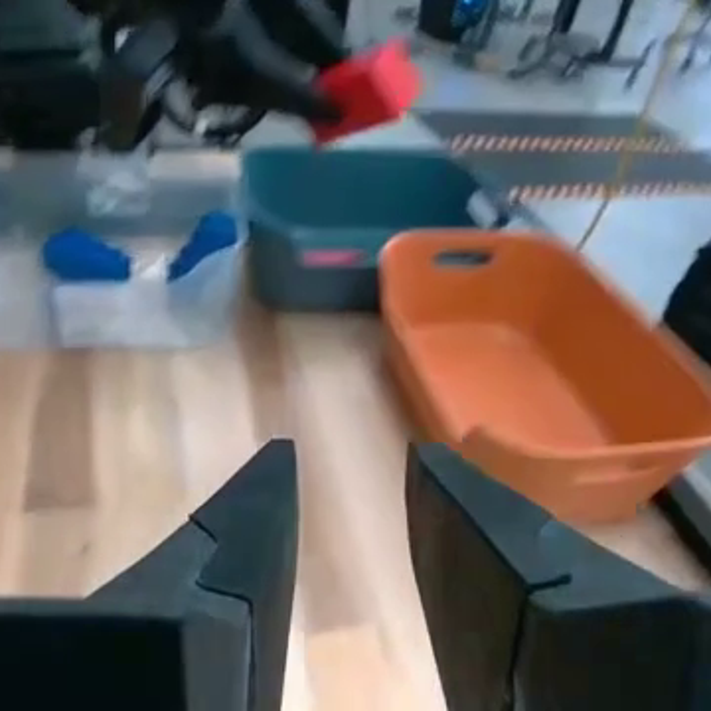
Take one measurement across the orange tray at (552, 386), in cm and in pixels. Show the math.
Real size ≈ 21.6 cm
Edge pixels: (386, 245), (665, 484)
Size in pixels = √((665 − 386)² + (484 − 245)²) = 367 px
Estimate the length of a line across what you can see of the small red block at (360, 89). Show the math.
Real size ≈ 3.4 cm
Edge pixels: (351, 60), (373, 125)
Size in pixels = √((373 − 351)² + (125 − 60)²) = 69 px
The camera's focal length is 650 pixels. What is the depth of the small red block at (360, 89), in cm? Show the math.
Distance from the camera = focal length × real size ÷ size in pixels = 650 × 3.4 ÷ 69 = 32.0 cm
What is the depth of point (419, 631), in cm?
30.7
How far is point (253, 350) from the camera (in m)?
0.457
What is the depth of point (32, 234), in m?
0.538
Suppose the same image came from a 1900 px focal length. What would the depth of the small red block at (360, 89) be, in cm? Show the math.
Distance from the camera = focal length × real size ÷ size in pixels = 1900 × 3.4 ÷ 69 = 93.6 cm
